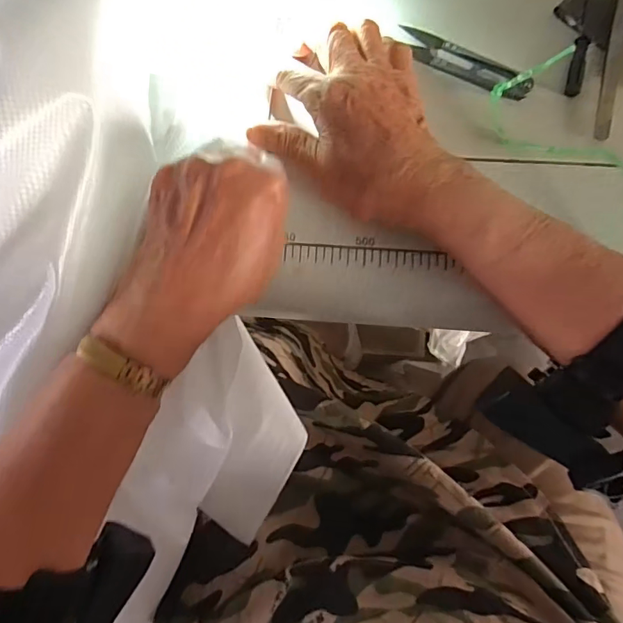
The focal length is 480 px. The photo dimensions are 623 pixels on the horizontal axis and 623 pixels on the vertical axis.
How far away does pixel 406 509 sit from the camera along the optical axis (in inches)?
17.27

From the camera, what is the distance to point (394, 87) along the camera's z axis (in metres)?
0.288

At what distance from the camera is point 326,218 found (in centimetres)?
31.0

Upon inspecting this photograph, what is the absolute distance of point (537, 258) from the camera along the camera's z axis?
258 mm

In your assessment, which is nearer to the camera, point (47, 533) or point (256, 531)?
point (47, 533)

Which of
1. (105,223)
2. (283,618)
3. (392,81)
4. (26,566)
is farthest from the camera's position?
(283,618)

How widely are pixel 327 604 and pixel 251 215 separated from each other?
0.290 meters

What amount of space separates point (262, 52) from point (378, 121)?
11.4cm

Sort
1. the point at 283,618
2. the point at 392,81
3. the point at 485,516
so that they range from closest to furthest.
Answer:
the point at 392,81, the point at 283,618, the point at 485,516

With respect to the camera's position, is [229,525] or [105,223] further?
[229,525]

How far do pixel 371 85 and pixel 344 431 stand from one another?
0.995ft

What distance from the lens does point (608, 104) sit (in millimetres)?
325

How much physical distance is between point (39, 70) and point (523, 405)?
0.990 feet

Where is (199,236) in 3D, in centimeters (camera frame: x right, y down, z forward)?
(-5.6, -3.7, 23.3)

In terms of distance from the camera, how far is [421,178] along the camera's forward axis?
10.55 inches

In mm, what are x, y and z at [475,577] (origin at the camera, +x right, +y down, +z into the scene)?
(124, 202, 390)

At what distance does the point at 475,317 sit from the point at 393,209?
91 mm

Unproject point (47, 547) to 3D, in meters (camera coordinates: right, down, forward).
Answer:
(-0.120, 0.106, 0.215)

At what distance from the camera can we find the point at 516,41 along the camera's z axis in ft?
1.113

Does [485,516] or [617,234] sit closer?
[617,234]

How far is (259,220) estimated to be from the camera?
0.239 meters

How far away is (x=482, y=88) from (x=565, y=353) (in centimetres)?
18.2

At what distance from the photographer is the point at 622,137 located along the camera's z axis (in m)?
0.321
